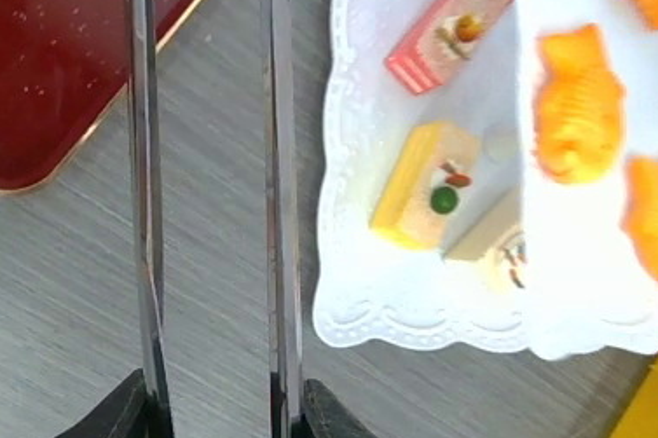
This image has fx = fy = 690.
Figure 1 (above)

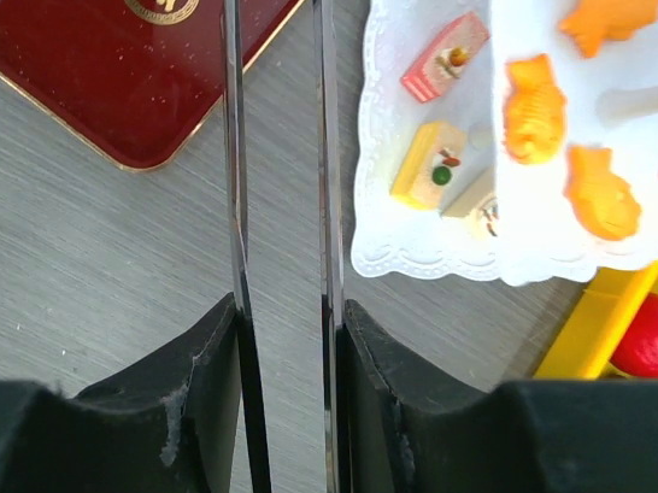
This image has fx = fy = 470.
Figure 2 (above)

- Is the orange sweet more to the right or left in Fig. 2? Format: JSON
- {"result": "right"}
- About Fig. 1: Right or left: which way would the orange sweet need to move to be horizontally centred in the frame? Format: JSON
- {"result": "left"}
